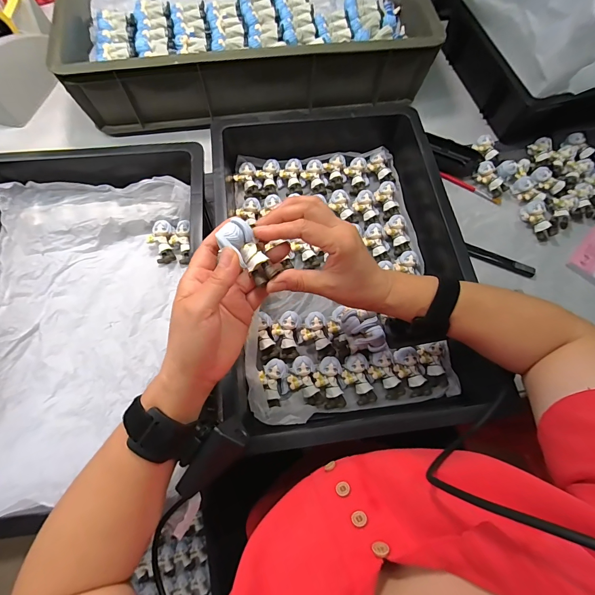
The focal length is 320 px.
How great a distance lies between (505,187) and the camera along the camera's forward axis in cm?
48.8

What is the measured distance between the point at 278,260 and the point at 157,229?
0.250 metres

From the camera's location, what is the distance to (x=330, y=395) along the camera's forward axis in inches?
15.43

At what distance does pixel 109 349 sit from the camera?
405 mm

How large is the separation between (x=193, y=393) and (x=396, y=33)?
64.7cm

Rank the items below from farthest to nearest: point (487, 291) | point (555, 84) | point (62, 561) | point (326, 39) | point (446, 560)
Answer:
point (326, 39)
point (555, 84)
point (487, 291)
point (62, 561)
point (446, 560)

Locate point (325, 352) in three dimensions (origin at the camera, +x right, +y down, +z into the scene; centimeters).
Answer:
(3.7, 7.2, 41.9)

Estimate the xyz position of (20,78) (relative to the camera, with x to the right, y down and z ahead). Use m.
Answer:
(-0.447, -0.353, 0.511)

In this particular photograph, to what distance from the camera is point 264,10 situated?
0.537m

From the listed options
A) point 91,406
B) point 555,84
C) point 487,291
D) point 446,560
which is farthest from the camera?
point 555,84

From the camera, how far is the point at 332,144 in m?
0.520

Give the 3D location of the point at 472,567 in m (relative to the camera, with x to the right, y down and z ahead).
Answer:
(0.101, 0.156, 0.184)

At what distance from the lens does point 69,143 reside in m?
0.532

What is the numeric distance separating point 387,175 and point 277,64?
0.788ft

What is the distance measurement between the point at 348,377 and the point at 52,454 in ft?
1.167

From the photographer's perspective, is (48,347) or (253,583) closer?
(253,583)

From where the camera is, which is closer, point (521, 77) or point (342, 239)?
point (342, 239)

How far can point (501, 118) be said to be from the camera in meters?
0.509

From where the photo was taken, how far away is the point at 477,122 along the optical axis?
552 mm

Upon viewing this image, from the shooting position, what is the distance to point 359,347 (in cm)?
39.7

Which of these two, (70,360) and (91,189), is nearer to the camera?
(70,360)

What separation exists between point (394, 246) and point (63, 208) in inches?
18.98

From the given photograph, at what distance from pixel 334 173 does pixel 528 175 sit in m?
0.293
